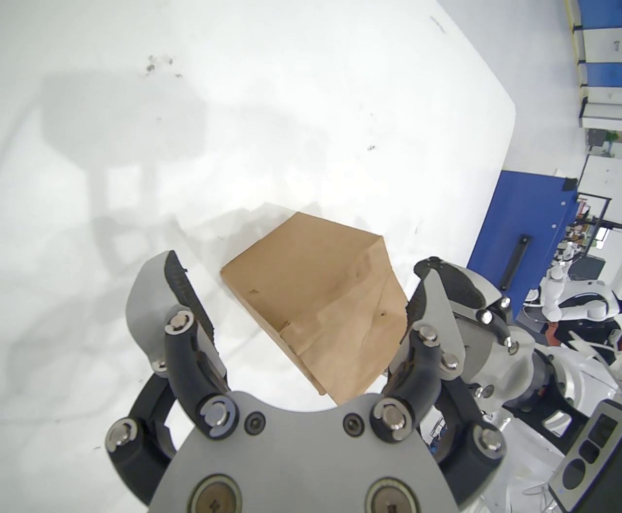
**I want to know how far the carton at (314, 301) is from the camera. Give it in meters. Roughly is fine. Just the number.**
0.12

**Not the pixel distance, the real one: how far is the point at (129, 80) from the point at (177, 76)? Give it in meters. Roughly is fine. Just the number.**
0.02

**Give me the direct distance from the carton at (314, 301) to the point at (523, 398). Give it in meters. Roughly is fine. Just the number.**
0.21

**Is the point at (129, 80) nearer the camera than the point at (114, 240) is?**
Yes

